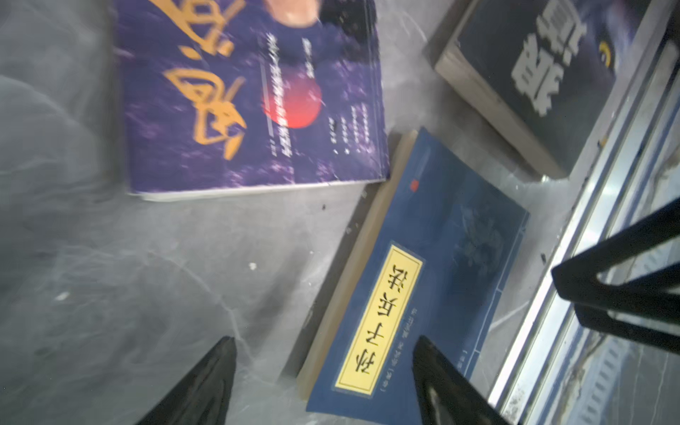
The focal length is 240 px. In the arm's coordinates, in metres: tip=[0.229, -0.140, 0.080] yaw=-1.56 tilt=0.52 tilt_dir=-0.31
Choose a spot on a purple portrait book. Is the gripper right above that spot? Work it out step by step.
Purple portrait book: pixel (250, 96)
Where the gripper would land: (305, 296)
Offset right in the image ≈ -0.034 m
Offset up in the image ≈ 0.114 m
Image right, in the arm's axes = (cos(yaw), sin(yaw)) = (cos(-1.56), sin(-1.56)) = (0.011, -1.000)
Image up, in the arm's axes = (-sin(yaw), cos(yaw)) = (1.000, 0.011)
Move = offset right · image right + offset up · image up = -0.034 · (0.011, -1.000) + 0.114 · (1.000, 0.011) = (0.114, 0.035) m
Target = tip + move = (0.229, -0.140) + (0.114, 0.035) = (0.343, -0.105) m
Distance to move = √(0.114² + 0.035²) = 0.119 m
Lined up (within 0.02 m)? 0.119 ≥ 0.02, so no
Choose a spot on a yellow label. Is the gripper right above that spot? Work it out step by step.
Yellow label: pixel (380, 319)
Where the gripper would land: (305, 296)
Offset right in the image ≈ 0.049 m
Offset up in the image ≈ -0.013 m
Image right, in the arm's axes = (cos(yaw), sin(yaw)) = (cos(-1.56), sin(-1.56)) = (0.011, -1.000)
Image up, in the arm's axes = (-sin(yaw), cos(yaw)) = (1.000, 0.011)
Move = offset right · image right + offset up · image up = 0.049 · (0.011, -1.000) + (-0.013) · (1.000, 0.011) = (-0.012, -0.049) m
Target = tip + move = (0.229, -0.140) + (-0.012, -0.049) = (0.217, -0.189) m
Distance to move = √((-0.012)² + (-0.049)²) = 0.050 m
Lined up (within 0.02 m)? 0.050 ≥ 0.02, so no
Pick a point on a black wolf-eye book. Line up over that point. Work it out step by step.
Black wolf-eye book: pixel (533, 73)
Where the gripper would land: (305, 296)
Offset right in the image ≈ 0.175 m
Offset up in the image ≈ 0.155 m
Image right, in the arm's axes = (cos(yaw), sin(yaw)) = (cos(-1.56), sin(-1.56)) = (0.011, -1.000)
Image up, in the arm's axes = (-sin(yaw), cos(yaw)) = (1.000, 0.011)
Move = offset right · image right + offset up · image up = 0.175 · (0.011, -1.000) + 0.155 · (1.000, 0.011) = (0.157, -0.173) m
Target = tip + move = (0.229, -0.140) + (0.157, -0.173) = (0.386, -0.313) m
Distance to move = √(0.157² + (-0.173)²) = 0.234 m
Lined up already (within 0.02 m)? 0.234 ≥ 0.02, so no
